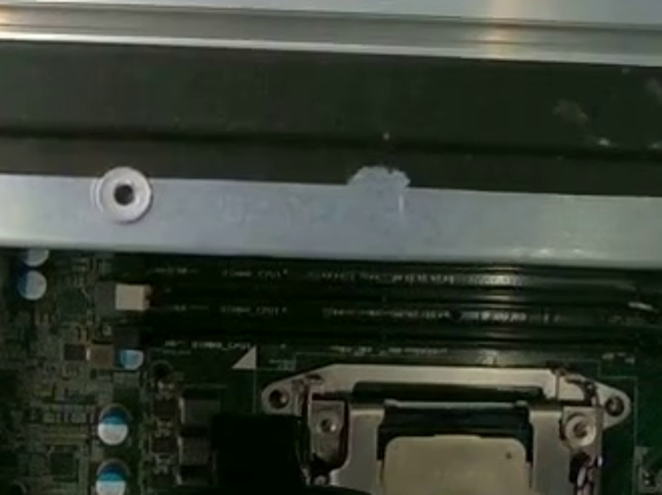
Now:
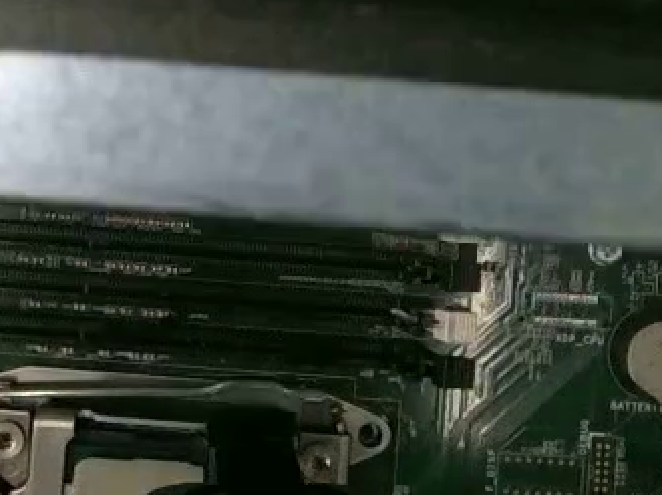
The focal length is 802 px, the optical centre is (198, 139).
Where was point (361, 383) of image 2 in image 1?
[603, 364]
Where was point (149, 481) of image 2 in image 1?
[447, 455]
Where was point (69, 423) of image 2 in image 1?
[379, 411]
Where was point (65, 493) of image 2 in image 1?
[377, 469]
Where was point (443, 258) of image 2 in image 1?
out of view
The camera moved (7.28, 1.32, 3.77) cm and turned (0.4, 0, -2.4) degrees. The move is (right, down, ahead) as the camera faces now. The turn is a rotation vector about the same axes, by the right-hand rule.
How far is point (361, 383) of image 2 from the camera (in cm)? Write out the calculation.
In image 1: (603, 364)
Lens distortion: small
With the camera's turn undone = (603, 364) rotated by (-0.4, 0, 2.4) degrees = (594, 387)
Disparity in x = 594 - 361 = 233 px
Pixels from centre = 594 - 198 = 396 px
Depth = (focal length * move right - pixels from centre * move ahead) / disparity = (802 * 7.28 - 396 * 3.77) / 233 = (5838.56 - 1492.92) / 233 = 4345.64 / 233 = 18.7 cm
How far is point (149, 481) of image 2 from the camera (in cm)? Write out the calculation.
In image 1: (447, 455)
Lens distortion: small
With the camera's turn undone = (447, 455) rotated by (-0.4, 0, 2.4) degrees = (434, 472)
Disparity in x = 434 - 149 = 285 px
Pixels from centre = 434 - 198 = 236 px
Depth = (focal length * move right - pixels from centre * move ahead) / disparity = (802 * 7.28 - 236 * 3.77) / 285 = (5838.56 - 889.72) / 285 = 4948.84 / 285 = 17.4 cm
